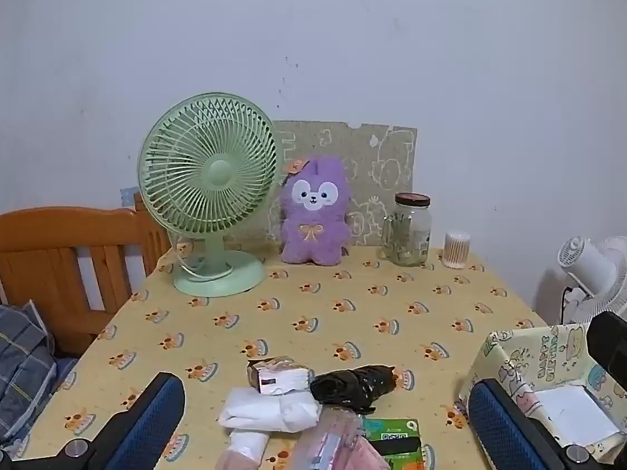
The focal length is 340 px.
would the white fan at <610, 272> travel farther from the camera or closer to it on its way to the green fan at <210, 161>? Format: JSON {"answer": "closer"}
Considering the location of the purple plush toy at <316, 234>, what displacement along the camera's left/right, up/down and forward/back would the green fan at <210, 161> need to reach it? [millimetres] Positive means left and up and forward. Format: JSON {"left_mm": -136, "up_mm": -72, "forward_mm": 233}
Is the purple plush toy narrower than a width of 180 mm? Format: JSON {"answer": true}
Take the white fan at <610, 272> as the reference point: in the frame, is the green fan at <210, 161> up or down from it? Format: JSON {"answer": "up"}
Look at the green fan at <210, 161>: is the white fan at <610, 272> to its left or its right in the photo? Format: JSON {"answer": "right"}
